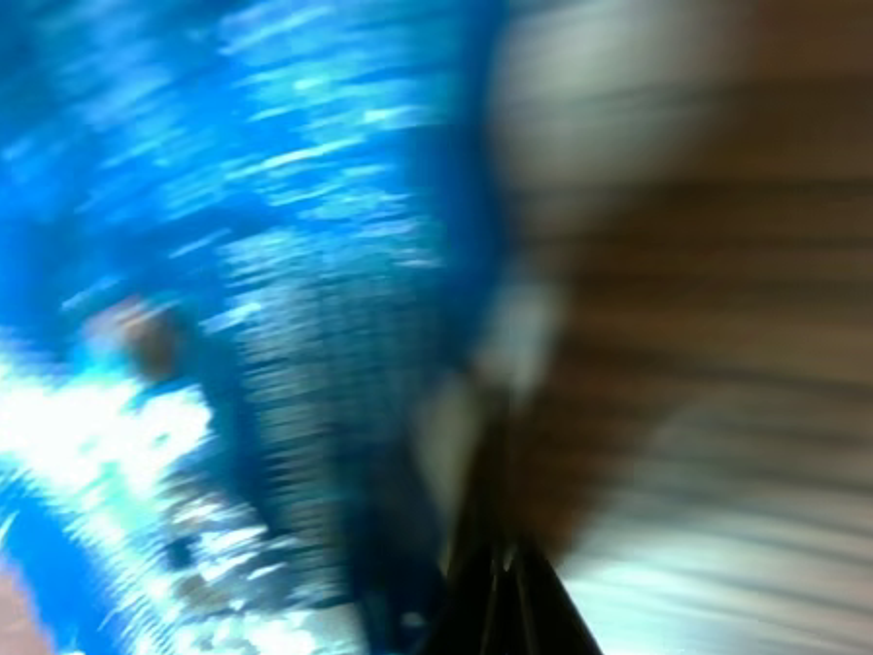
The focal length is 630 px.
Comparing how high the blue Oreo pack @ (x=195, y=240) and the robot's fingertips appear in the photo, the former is higher.
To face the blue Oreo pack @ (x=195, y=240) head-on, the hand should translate 2 inches left and 2 inches up.
